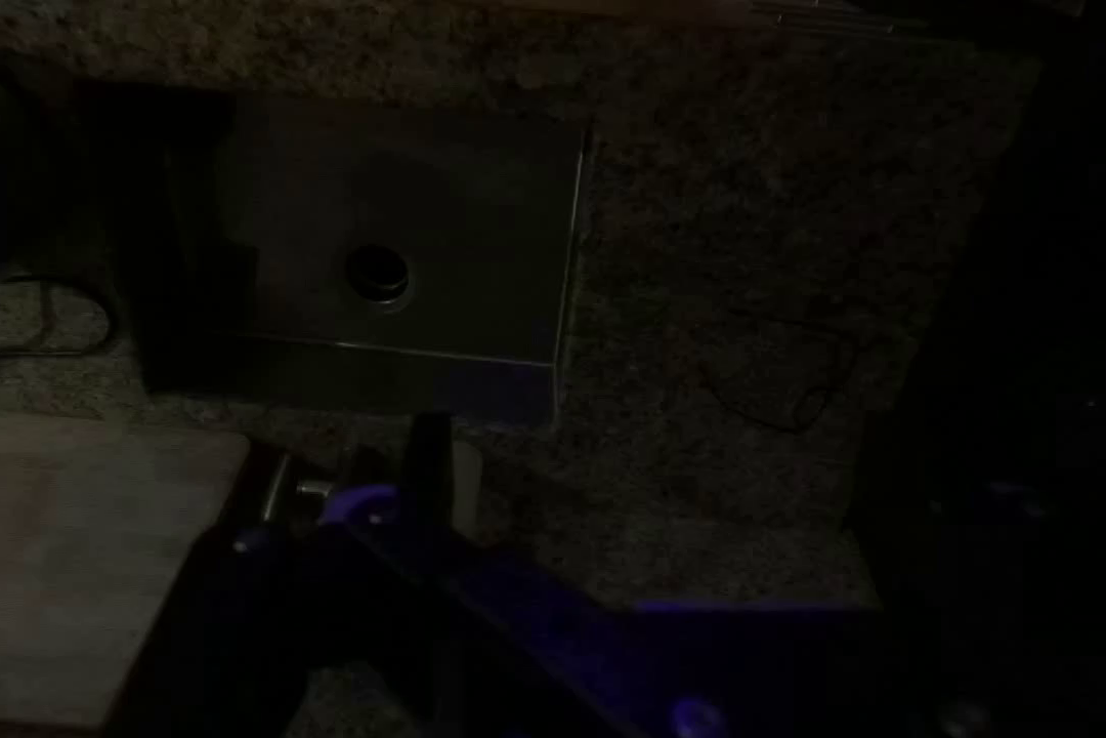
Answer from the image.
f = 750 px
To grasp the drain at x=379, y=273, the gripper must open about 93 millimetres.
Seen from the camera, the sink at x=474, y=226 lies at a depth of 967 millimetres.
